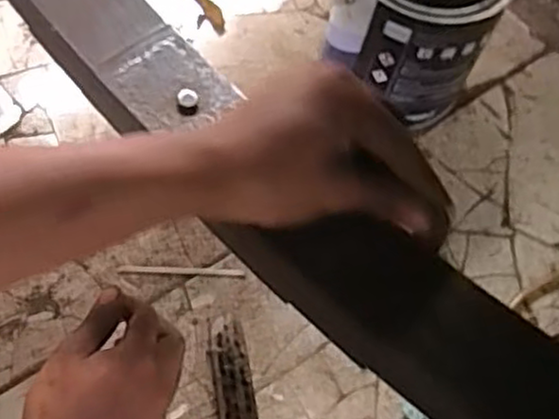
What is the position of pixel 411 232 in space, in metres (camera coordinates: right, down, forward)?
(0.067, 0.012, 0.388)

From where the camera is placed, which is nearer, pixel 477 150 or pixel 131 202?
pixel 131 202

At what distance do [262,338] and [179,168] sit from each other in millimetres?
320

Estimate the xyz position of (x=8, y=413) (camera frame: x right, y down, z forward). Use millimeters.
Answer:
(-218, 164, 552)

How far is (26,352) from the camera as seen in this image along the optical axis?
22.79 inches

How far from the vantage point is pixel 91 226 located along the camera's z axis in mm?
321

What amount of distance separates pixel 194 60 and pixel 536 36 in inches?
19.77

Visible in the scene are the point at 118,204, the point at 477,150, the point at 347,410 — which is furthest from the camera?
the point at 477,150

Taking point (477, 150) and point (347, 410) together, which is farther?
point (477, 150)

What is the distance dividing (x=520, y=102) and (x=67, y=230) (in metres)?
0.576

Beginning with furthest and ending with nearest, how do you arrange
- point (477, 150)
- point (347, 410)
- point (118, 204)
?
point (477, 150), point (347, 410), point (118, 204)

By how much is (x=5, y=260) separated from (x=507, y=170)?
0.540m

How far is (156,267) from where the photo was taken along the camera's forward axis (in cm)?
63.8

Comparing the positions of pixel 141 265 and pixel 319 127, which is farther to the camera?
pixel 141 265

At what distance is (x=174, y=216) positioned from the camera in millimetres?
341

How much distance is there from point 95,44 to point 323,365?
33.1 cm

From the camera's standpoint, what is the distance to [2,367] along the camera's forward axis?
56.9 centimetres

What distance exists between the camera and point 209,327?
60.3 centimetres

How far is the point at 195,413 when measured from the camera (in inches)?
22.70

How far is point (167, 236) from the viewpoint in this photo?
0.651 metres

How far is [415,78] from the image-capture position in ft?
2.193

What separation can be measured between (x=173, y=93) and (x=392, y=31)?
0.271 meters

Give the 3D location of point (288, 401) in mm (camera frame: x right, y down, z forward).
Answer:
(5, 159, 597)
